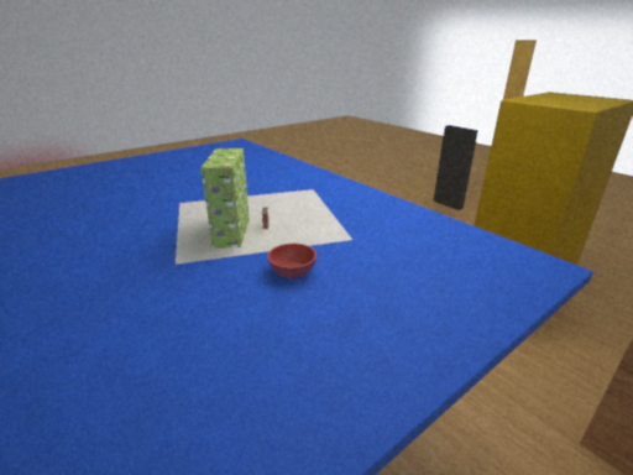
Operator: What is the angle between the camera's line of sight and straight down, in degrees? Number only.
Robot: 62
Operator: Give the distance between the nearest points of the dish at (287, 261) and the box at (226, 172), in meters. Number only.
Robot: 0.116
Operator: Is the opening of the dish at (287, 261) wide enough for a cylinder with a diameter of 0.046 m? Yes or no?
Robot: Yes
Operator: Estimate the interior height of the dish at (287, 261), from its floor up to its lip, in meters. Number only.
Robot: 0.039
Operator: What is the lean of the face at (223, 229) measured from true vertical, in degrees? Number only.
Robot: 0
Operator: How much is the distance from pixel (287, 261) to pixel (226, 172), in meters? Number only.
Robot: 0.245
